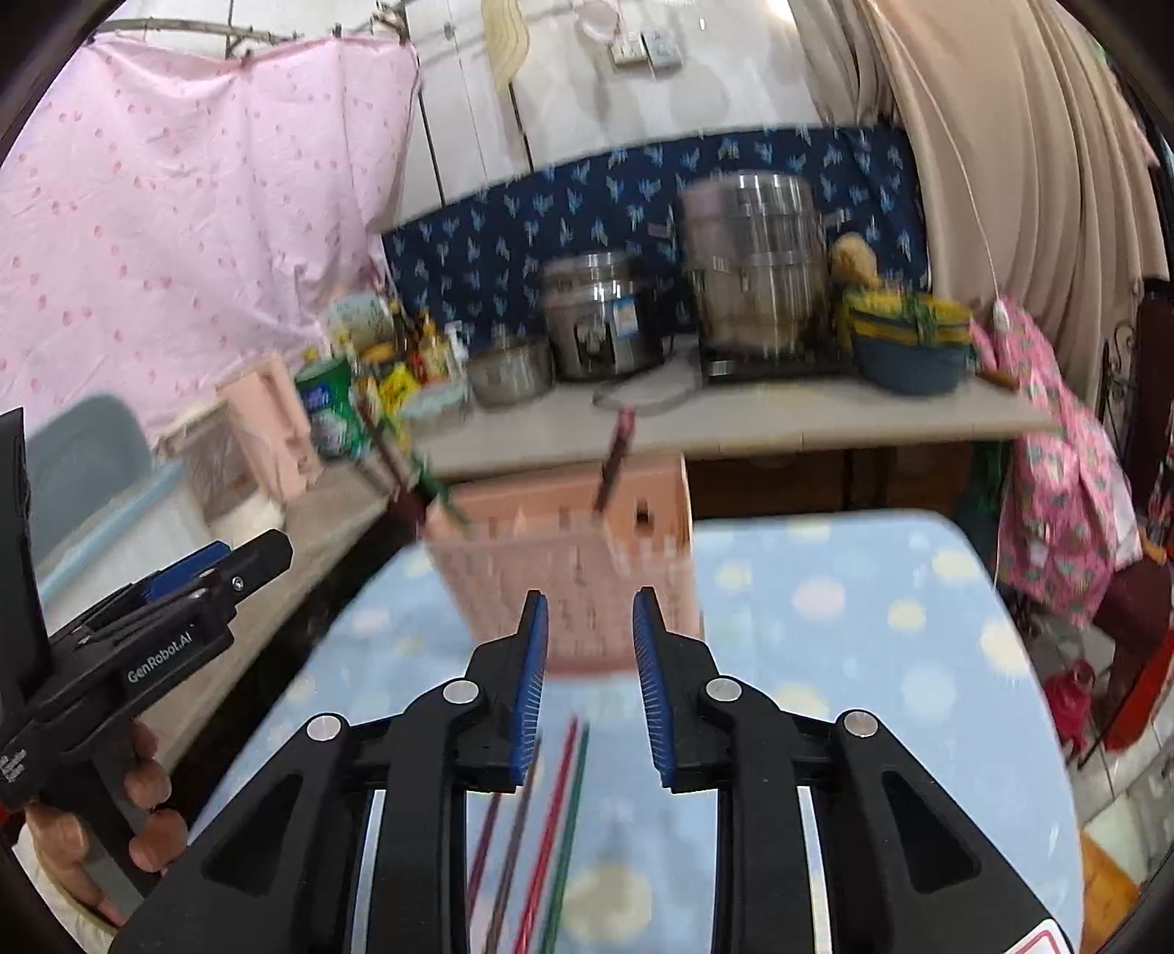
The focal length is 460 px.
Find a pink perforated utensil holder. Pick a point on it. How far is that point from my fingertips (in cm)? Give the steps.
Where the fingertips would meet: pixel (593, 618), depth ~ 12.9 cm
Pink perforated utensil holder: pixel (536, 534), depth ~ 27.6 cm
Forward = object depth - fingertip depth = 27.6 - 12.9 = 14.7 cm
Right of the fingertips ~ -3.4 cm
Down from the fingertips ~ -1.1 cm
Total distance = sqrt(forward**2 + right**2 + down**2) = sqrt(14.7**2 + (-3.4)**2 + (-1.1)**2) = 15.1 cm
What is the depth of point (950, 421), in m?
0.51
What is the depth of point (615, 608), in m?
0.30
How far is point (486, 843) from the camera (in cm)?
22.1
